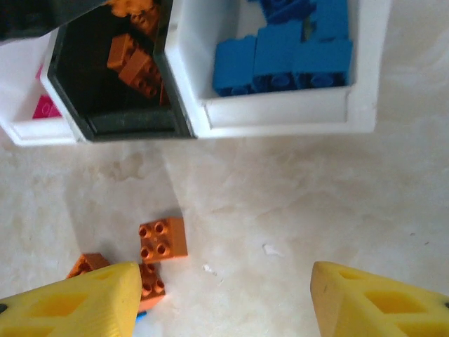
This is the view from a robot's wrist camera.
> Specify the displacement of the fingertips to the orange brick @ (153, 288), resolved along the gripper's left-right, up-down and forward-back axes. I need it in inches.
left 2.2 in, down 4.1 in, forward 3.4 in
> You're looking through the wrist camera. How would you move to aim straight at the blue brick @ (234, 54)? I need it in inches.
right 0.3 in, up 2.4 in
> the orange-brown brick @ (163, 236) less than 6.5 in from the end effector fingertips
yes
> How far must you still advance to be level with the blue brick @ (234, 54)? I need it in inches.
~6.0 in
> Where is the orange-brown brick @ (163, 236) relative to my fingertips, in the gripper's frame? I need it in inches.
left 1.9 in, down 2.6 in, forward 4.0 in
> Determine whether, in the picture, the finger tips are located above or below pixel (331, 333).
above
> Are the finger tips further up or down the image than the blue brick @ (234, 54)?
down
